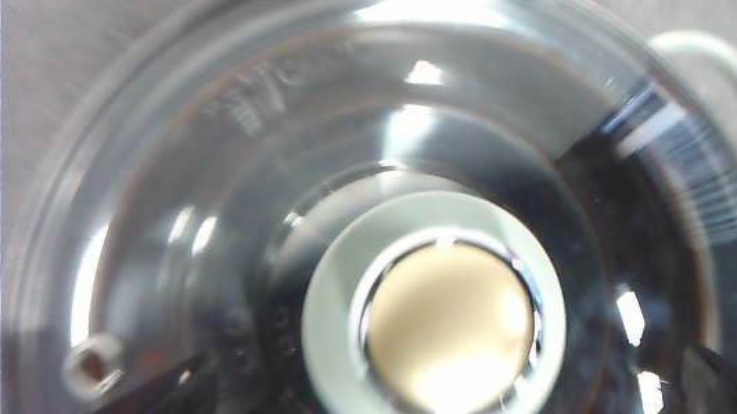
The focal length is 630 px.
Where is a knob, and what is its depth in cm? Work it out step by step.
Location: (446, 323)
Edges: (387, 386), (513, 272)
Span in the image = √((513 − 387)² + (386 − 272)²) = 170 px
Physical span ≈ 3.9 cm
Depth = focal length × physical span ÷ span in the image = 630 × 3.9 ÷ 170 = 14.5 cm
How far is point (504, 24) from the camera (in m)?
0.223
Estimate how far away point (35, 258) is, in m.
0.185
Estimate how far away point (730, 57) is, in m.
0.242
